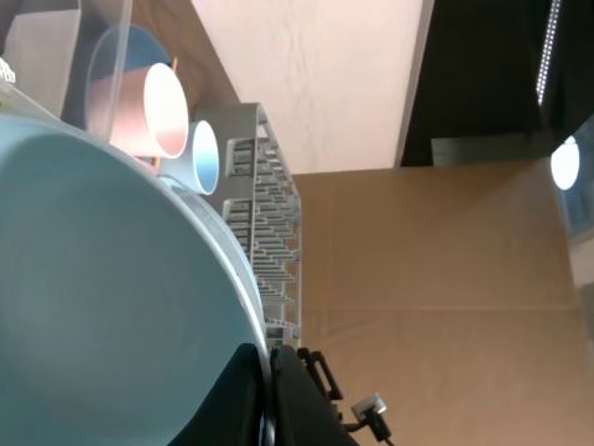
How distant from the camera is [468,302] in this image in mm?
1123

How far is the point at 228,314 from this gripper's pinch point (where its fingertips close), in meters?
0.027

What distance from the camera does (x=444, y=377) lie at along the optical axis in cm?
108.2

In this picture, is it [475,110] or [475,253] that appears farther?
[475,253]

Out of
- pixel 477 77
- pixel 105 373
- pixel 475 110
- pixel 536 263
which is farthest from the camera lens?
pixel 536 263

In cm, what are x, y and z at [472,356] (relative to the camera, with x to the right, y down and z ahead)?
(45.8, 35.0, 109.1)

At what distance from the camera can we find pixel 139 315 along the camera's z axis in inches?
4.89

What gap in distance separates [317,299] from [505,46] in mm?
743

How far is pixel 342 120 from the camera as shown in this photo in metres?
0.962

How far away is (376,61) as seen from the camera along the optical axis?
2.539 feet

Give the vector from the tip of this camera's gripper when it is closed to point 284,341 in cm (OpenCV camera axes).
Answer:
(-2.4, 24.8, 86.4)

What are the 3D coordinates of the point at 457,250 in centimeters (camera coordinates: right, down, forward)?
(44.2, 7.8, 115.5)

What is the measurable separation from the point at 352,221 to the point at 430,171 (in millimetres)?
271

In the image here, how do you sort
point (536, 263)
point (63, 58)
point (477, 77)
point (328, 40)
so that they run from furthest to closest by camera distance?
point (536, 263), point (477, 77), point (328, 40), point (63, 58)

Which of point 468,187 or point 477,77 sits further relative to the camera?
point 468,187

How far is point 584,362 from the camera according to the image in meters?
1.066

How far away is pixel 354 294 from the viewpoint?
1.149 meters

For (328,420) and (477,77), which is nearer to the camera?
(328,420)

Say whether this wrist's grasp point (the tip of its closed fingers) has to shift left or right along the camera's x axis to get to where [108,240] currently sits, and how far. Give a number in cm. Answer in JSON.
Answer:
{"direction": "left", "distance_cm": 4.9}

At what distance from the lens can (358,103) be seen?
0.903m

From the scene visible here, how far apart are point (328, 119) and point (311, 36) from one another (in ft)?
0.898

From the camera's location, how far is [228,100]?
2.523 ft

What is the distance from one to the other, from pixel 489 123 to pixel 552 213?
0.314m

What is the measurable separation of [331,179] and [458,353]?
59.2cm

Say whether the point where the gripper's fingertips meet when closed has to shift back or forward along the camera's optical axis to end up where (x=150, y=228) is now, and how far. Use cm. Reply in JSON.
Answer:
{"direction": "forward", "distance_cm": 2.0}

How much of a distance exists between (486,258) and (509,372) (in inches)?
11.66

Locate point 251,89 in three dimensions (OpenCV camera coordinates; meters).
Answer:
(-0.094, -0.272, 0.818)
